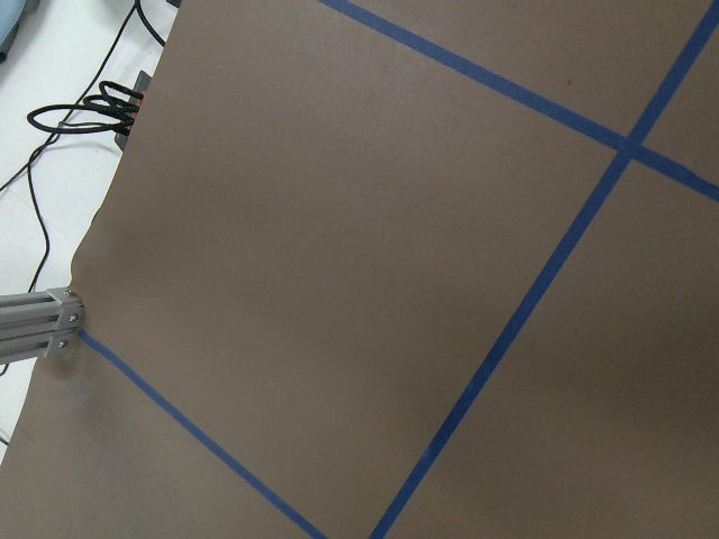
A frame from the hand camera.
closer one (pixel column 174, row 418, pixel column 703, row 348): pixel column 703, row 348
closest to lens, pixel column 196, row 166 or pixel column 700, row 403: pixel column 700, row 403
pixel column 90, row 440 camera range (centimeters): 55.3
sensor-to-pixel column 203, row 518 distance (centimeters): 50.2
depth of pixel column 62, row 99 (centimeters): 68.4
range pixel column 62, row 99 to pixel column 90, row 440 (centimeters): 44.1
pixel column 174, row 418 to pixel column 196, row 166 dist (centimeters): 24.5
